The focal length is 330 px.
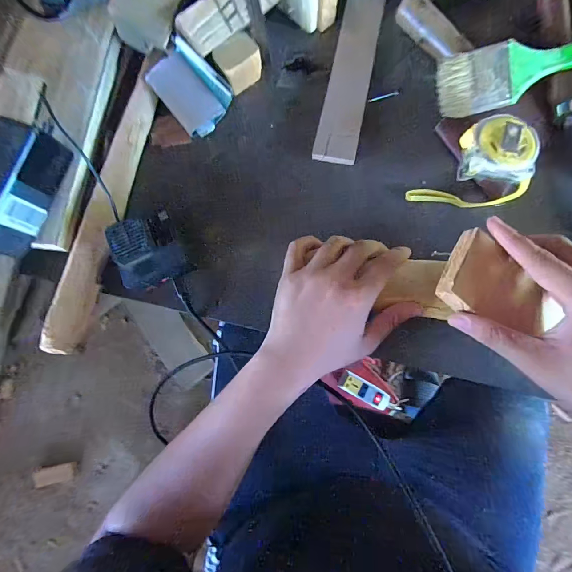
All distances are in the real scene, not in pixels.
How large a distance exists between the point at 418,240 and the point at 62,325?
0.397 m

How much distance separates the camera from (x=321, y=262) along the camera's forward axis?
289 millimetres

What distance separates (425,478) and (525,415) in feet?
0.648

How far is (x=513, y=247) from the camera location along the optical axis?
25.0 cm

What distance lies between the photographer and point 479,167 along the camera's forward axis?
32.5 centimetres

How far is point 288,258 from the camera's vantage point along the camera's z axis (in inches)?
11.93

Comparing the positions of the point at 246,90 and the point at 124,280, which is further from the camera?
the point at 246,90

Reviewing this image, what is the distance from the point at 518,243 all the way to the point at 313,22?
1.149 feet

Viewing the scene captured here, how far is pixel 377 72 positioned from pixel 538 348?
343mm

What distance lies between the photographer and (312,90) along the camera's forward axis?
1.278ft

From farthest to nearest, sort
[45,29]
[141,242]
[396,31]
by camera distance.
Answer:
[45,29] > [396,31] > [141,242]

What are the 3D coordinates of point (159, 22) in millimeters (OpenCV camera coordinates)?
(-142, -295, 366)

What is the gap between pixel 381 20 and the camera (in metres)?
0.400

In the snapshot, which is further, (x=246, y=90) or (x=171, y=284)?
(x=246, y=90)

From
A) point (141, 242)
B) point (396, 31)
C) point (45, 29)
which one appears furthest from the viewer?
point (45, 29)

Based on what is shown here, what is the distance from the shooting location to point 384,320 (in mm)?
299

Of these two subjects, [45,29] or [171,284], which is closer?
[171,284]

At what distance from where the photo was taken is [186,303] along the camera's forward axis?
36.0 centimetres

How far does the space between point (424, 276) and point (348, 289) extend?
0.082 meters

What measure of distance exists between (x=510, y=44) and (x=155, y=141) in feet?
1.309

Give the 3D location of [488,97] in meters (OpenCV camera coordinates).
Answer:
(0.215, -0.200, 0.348)

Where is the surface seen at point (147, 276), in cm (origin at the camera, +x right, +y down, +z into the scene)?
(-14.7, -1.0, 34.7)

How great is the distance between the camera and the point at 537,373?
9.44 inches
